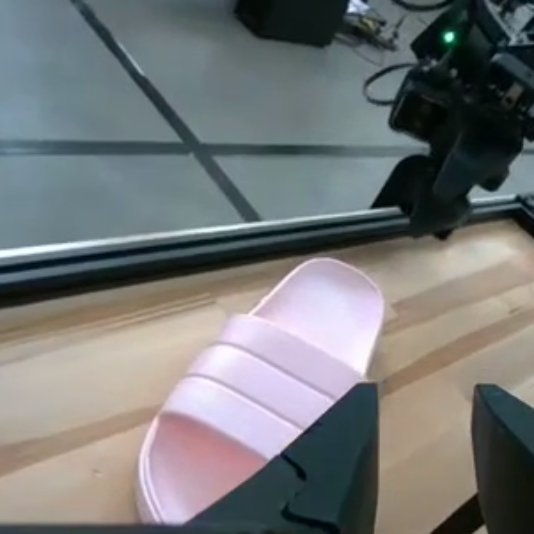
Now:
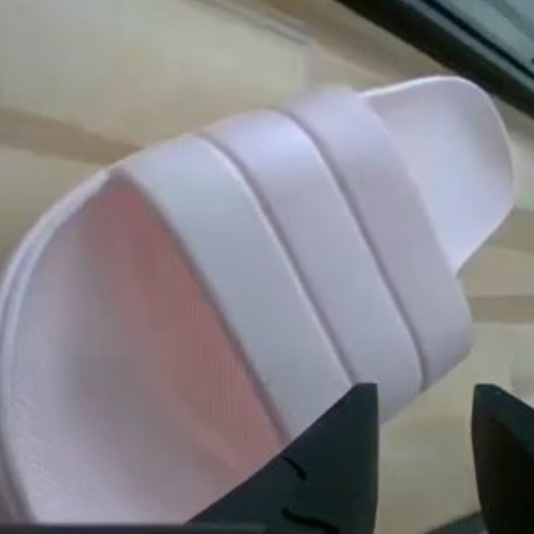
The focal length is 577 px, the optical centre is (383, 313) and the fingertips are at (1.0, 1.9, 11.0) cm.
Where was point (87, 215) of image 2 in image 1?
[159, 438]
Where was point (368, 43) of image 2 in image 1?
[247, 277]
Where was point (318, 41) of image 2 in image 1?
[220, 296]
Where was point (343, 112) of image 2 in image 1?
[245, 326]
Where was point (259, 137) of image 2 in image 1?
[212, 360]
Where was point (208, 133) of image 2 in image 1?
[189, 374]
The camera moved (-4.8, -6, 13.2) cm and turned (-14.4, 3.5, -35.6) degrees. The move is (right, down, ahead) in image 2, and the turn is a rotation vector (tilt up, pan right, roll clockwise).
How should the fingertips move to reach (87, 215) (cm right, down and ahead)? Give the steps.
Same point in image 1: (159, 438)
Lens distortion: small
With the camera's turn undone = (159, 438) rotated by (14.4, -3.5, 35.6) degrees = (130, 132)
Parallax in y = 132 - 215 = -83 px
Pixels from centre = 132 - 313 = -181 px
Depth = (focal length * move down - pixels from centre * move ahead) / parallax = (577 * (-6) - (-181) * 13.2) / (-83) = (-3462 - (-2389.2)) / (-83) = -1072.8 / (-83) = 12.9 cm
Right of the camera = (x - centre x) * depth / focal length = (87 - 383) * 12.9 / 577 = -6.6 cm
Down from the camera = (y - centre y) * depth / focal length = (215 - 313) * 12.9 / 577 = -2.2 cm
Offset = (right, down, depth) - fingertips = (-6.6, -2.2, 12.9) - (1.0, 1.9, 11.0) = (-7.6, -4.1, 1.9) cm
Would closing now pinch that exact spot? no
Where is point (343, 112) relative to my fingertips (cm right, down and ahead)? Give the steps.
Same point in image 1: (245, 326)
Lens distortion: small
With the camera's turn undone = (245, 326) rotated by (14.4, -3.5, 35.6) degrees = (267, 87)
Parallax in x = 267 - 343 = -76 px
Pixels from centre = 267 - 383 = -116 px
Depth = (focal length * move right - pixels from centre * move ahead) / parallax = (577 * (-4.8) - (-116) * 13.2) / (-76) = (-2769.6 - (-1531.2)) / (-76) = -1238.4 / (-76) = 16.3 cm
Right of the camera = (x - centre x) * depth / focal length = (343 - 383) * 16.3 / 577 = -1.1 cm
Down from the camera = (y - centre y) * depth / focal length = (112 - 313) * 16.3 / 577 = -5.7 cm
Offset = (right, down, depth) - fingertips = (-1.1, -5.7, 16.3) - (1.0, 1.9, 11.0) = (-2.1, -7.6, 5.3) cm
Would closing now pinch that exact spot? no
